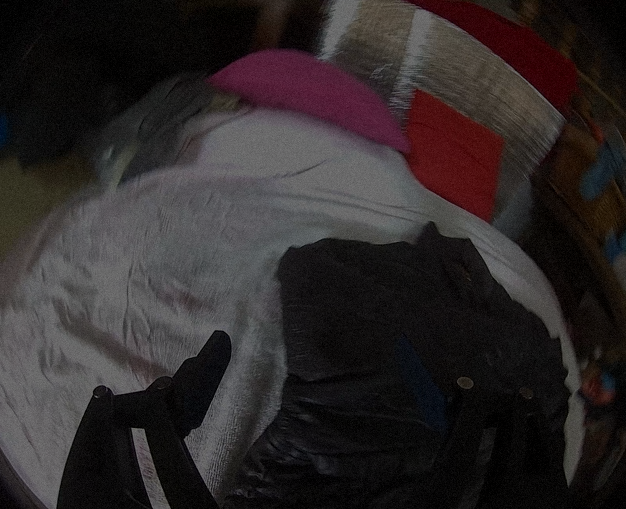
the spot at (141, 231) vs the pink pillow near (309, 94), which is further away The pink pillow near (309, 94).
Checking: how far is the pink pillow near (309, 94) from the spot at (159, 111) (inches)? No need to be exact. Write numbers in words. Eleven inches.
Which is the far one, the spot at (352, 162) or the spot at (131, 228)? The spot at (352, 162).
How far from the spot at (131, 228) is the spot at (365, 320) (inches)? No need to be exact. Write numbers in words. Thirteen inches.
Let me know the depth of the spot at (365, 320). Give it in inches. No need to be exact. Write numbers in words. Nine inches.
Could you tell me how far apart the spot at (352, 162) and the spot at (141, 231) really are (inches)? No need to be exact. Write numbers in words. Fifteen inches.
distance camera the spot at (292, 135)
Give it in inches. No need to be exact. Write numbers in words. Sixteen inches.
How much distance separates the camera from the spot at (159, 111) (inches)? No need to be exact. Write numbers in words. Eleven inches.
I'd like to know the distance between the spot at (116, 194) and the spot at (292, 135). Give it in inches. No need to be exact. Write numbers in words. Thirteen inches.
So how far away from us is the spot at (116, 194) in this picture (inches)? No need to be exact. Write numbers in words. Eleven inches.
